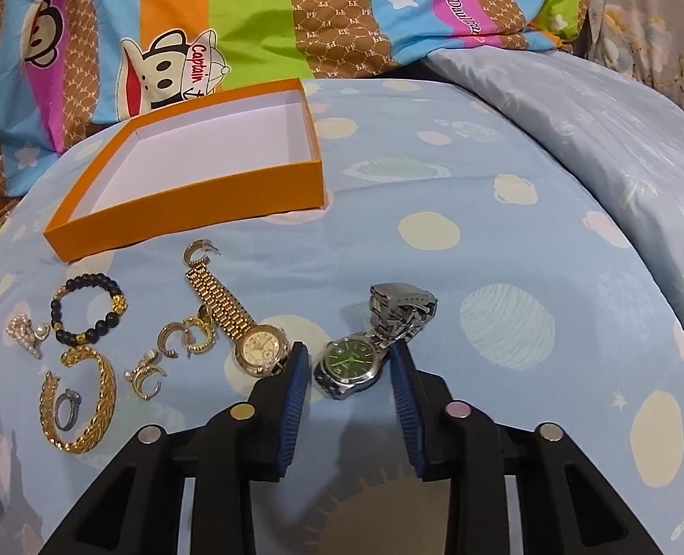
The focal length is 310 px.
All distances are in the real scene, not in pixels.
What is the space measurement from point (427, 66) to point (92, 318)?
1.757ft

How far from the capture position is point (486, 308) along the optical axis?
5.40 inches

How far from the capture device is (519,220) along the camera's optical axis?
0.176 m

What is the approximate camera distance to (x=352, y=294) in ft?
0.480

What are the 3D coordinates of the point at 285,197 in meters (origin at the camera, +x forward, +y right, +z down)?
(0.177, -0.033, -0.046)

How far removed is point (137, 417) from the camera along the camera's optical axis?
10.8cm

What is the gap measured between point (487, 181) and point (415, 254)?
9.7 cm

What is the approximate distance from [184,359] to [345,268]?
0.089 meters

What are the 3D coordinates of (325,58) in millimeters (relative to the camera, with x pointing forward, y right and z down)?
(427, -29, -359)

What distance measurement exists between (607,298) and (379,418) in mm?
147

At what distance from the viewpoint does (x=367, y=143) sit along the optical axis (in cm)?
24.0

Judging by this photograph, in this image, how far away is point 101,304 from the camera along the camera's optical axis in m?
0.147

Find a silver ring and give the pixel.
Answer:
(66,403)

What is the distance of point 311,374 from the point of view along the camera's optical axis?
0.122 meters

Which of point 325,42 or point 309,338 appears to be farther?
point 325,42

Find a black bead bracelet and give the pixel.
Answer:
[88,309]

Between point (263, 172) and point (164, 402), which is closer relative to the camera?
point (164, 402)

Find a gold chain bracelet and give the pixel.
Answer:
(93, 401)

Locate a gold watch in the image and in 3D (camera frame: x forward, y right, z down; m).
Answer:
(256, 345), at (0.127, -0.036, 0.028)

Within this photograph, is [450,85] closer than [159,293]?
No

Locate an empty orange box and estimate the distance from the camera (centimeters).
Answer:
(226, 190), 16.6 centimeters

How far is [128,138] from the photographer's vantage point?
0.877ft

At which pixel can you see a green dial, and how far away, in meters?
(351,362), 0.118 meters
